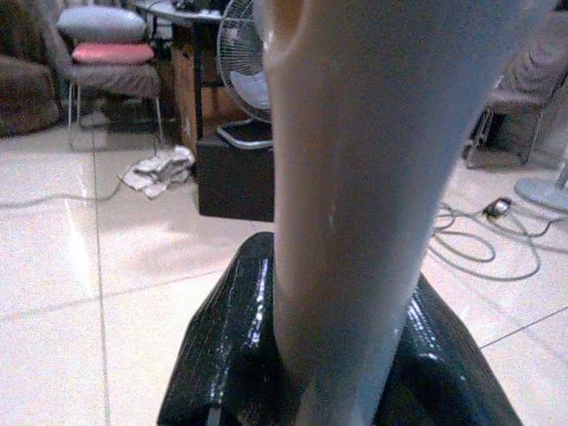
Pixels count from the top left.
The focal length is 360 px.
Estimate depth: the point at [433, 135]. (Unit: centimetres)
around 5.0 centimetres
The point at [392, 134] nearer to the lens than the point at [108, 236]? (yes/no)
yes
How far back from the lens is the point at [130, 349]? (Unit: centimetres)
around 83.0 centimetres
